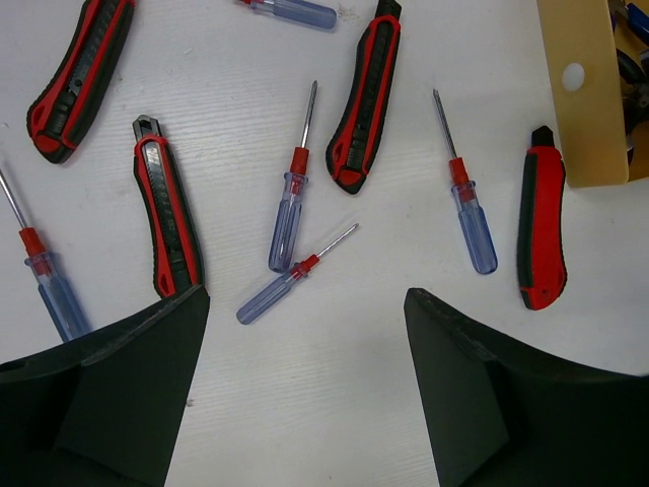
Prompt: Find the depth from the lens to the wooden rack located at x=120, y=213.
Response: Not in frame.

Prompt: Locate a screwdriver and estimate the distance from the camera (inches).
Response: x=466, y=198, 13.1 inches

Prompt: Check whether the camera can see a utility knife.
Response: Yes.

